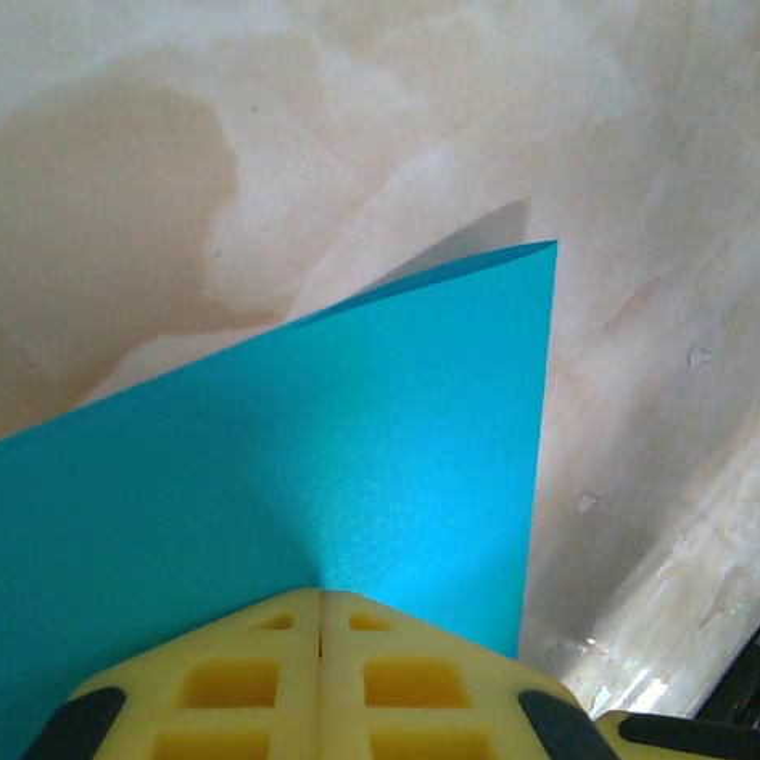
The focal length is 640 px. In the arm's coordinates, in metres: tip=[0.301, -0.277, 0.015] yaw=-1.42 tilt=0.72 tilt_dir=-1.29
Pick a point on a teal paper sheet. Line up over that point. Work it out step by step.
Teal paper sheet: at (351, 450)
Spot straight below the gripper: (314, 618)
Gap right in the image ≈ 0.004 m
Gap up in the image ≈ 0.029 m
Image right, in the arm's axes = (cos(yaw), sin(yaw)) = (cos(-1.42), sin(-1.42)) = (0.150, -0.989)
Image up, in the arm's axes = (-sin(yaw), cos(yaw)) = (0.989, 0.150)
Move = gap right × image right + gap up × image up = 0.004 × (0.150, -0.989) + 0.029 × (0.989, 0.150) = (0.029, 0.000) m
Target = tip + move = (0.301, -0.277) + (0.029, 0.000) = (0.330, -0.277) m
Length of the move = √(0.029² + 0.000²) = 0.029 m
Already lined up (within 0.02 m)? 0.029 ≥ 0.02, so no
